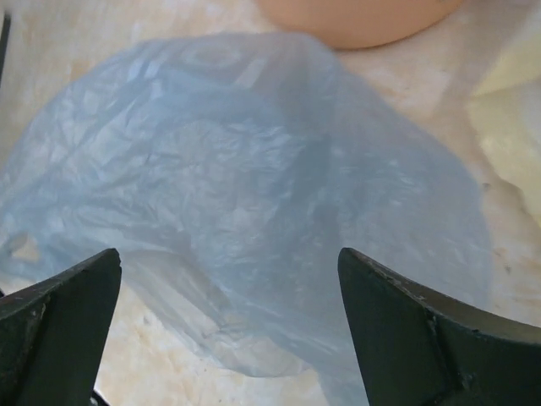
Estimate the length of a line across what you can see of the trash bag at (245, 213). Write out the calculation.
True size ≈ 25.2 cm
Edges: (195, 351), (310, 37)
Apparent size = √((310 - 195)² + (351 - 37)²) = 334 px
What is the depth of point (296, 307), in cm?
22.0
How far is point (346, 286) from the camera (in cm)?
13.8
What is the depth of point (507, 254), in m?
0.237
